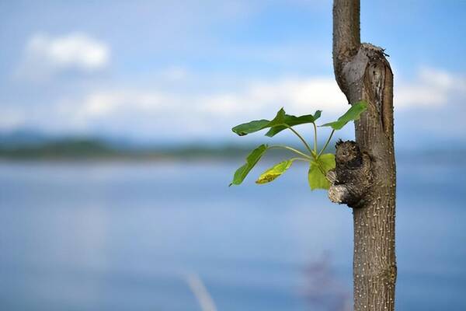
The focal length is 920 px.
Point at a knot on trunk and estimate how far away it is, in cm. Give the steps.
Position in the image: (349, 175)
Edges: (348, 205), (352, 141)
Size in pixels = sqrt((352 - 348)^2 + (205 - 141)^2) = 64 px
Real size: about 7.3 cm
Depth = focal length * real size / size in pixels = 920 * 7.3 / 64 = 104.9 cm
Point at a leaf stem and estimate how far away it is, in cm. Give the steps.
Position in the image: (291, 149)
Edges: (269, 146), (311, 158)
Size in pixels = sqrt((311 - 269)^2 + (158 - 146)^2) = 44 px
Real size: about 5.0 cm
Depth = focal length * real size / size in pixels = 920 * 5.0 / 44 = 104.5 cm
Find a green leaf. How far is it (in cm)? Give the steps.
Position in the image: (275, 124)
Edges: (231, 130), (320, 114)
Size in pixels = sqrt((320 - 231)^2 + (130 - 114)^2) = 90 px
Real size: about 10.0 cm
Depth = focal length * real size / size in pixels = 920 * 10.0 / 90 = 102.2 cm
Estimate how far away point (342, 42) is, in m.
1.085
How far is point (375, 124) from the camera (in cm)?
103.3
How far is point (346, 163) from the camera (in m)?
1.034
